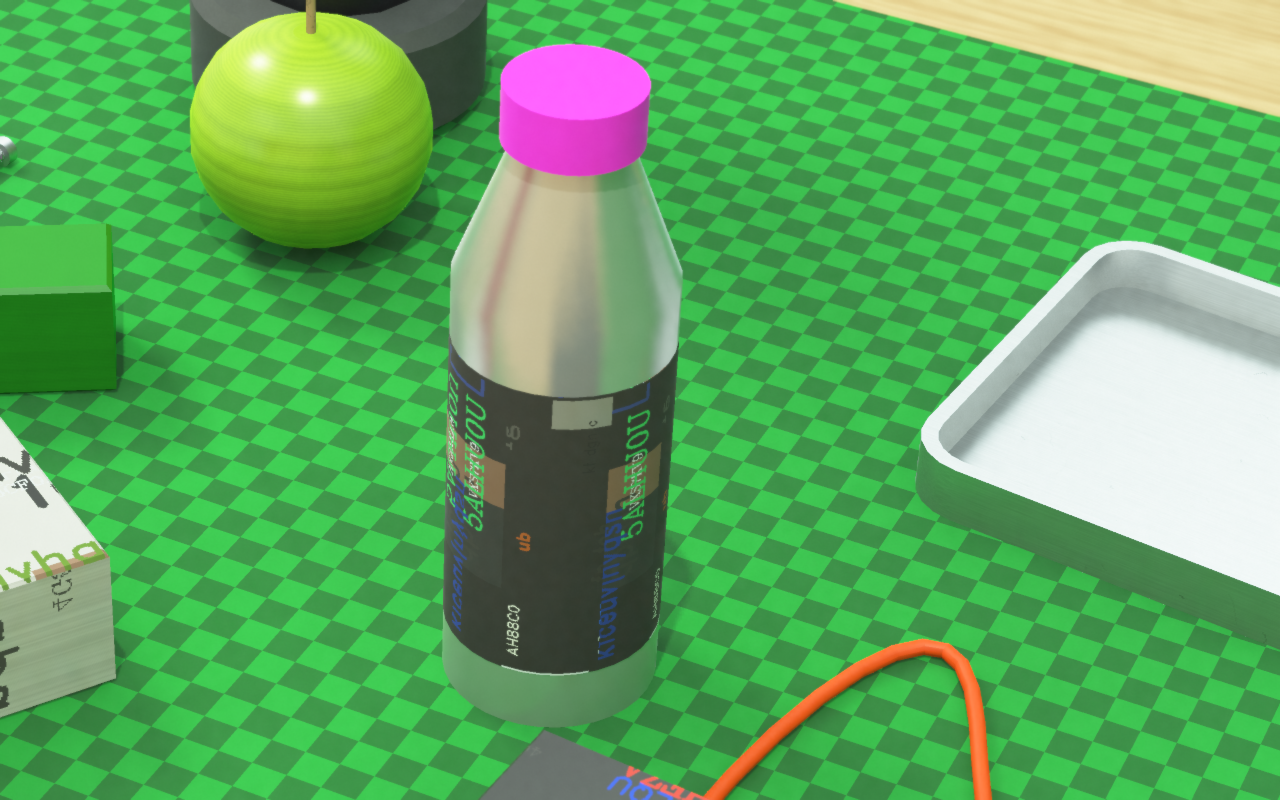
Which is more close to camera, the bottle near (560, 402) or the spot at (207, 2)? The bottle near (560, 402)
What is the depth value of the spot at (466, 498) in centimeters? 71.0 cm
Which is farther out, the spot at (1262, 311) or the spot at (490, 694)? The spot at (1262, 311)
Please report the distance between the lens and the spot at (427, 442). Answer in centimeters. 81.9 cm
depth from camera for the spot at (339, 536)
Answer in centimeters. 78.7 cm
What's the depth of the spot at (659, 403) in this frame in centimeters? 69.8 cm
